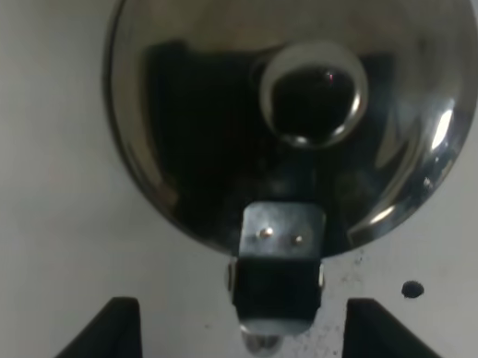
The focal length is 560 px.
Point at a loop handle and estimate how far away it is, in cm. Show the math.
Pixel: (279, 281)
Edge pixels: (272, 336), (278, 202)
Span in pixels = √((278 - 272)² + (336 - 202)²) = 134 px
True span ≈ 2.8 cm
Distance from the camera = focal length · true span / span in pixels = 560 · 2.8 / 134 = 11.7 cm
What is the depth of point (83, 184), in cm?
21.1
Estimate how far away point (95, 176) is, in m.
0.21
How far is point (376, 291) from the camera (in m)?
0.22
